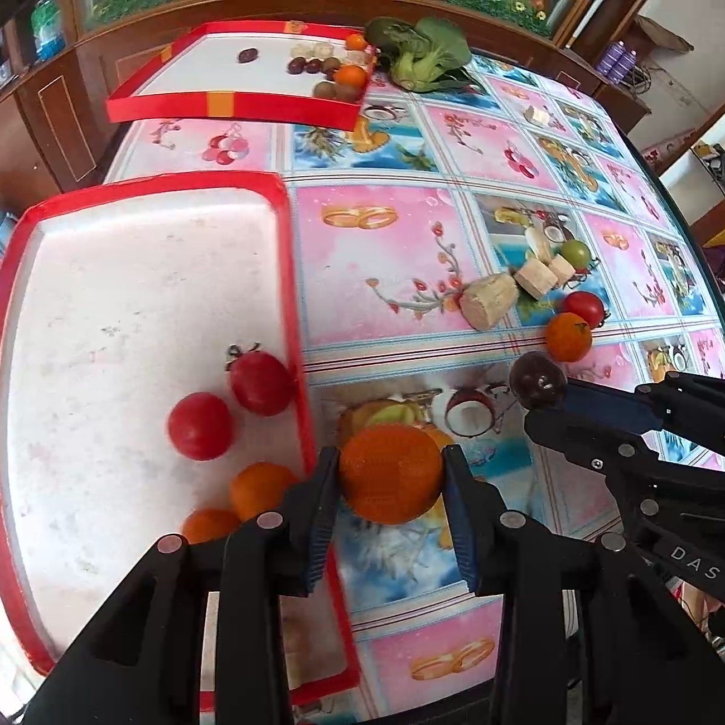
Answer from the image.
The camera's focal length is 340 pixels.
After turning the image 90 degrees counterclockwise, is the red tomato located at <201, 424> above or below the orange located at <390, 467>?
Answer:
below
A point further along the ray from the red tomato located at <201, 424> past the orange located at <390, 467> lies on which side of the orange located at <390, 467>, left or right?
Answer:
right
